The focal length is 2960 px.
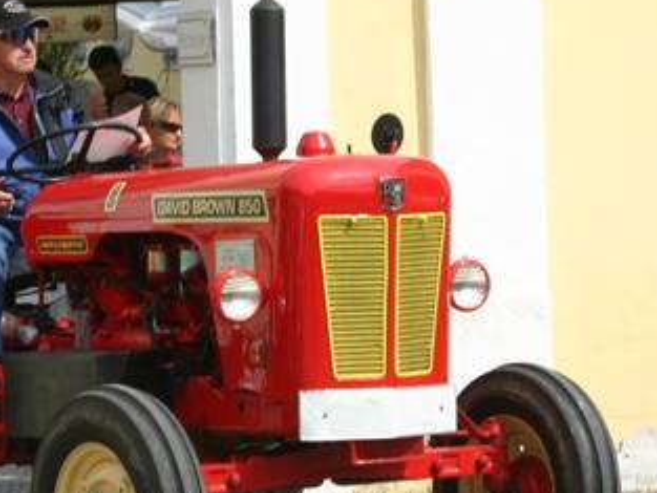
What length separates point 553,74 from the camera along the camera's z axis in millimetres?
12132

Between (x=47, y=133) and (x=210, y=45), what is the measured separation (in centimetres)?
236

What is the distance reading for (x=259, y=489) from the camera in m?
8.54

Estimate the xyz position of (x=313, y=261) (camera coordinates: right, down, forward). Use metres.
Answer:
(-0.04, 0.04, 8.41)

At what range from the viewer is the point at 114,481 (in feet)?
27.1

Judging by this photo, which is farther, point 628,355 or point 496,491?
point 628,355

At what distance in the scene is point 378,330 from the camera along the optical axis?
8.52 m

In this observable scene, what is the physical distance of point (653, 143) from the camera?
482 inches

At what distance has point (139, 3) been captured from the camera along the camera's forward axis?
23.7m

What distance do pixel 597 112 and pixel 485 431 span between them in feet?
11.6

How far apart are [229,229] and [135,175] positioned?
590 mm

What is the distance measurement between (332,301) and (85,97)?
8161 millimetres

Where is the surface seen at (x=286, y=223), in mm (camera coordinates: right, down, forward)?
(-119, -65, 8390)

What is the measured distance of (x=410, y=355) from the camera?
8.58 m

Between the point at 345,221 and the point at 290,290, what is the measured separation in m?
0.25

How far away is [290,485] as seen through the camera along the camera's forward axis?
28.3ft

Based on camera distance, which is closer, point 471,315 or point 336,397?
point 336,397

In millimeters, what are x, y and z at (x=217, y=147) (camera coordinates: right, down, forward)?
(-449, -398, 11927)

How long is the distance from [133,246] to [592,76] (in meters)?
3.57

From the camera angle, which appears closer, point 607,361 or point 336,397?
point 336,397

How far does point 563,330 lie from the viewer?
12.2 meters
